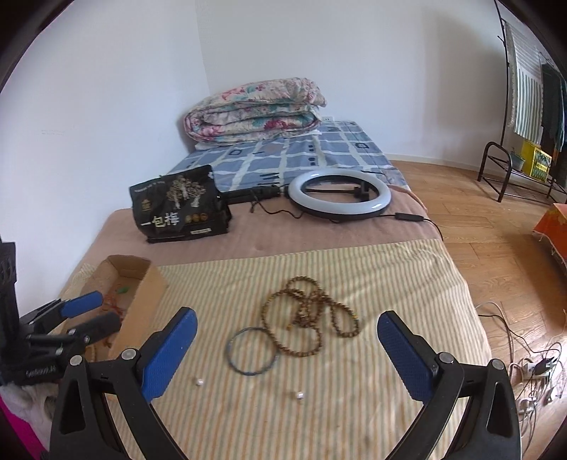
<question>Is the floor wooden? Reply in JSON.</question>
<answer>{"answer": "yes"}</answer>
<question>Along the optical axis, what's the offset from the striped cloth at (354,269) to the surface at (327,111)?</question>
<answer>0.963 meters</answer>
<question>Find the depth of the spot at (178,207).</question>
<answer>0.435 meters</answer>
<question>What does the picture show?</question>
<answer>A bedroom with black and blue gripper jaws in front of a bed holding a brown cord, a thin ring, an open box, a black patterned bag, a ring light and folded bedding.</answer>
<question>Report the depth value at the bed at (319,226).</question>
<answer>0.444 meters</answer>
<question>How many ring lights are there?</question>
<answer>There is one ring light.</answer>
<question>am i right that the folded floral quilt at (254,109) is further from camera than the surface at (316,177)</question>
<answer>Yes</answer>
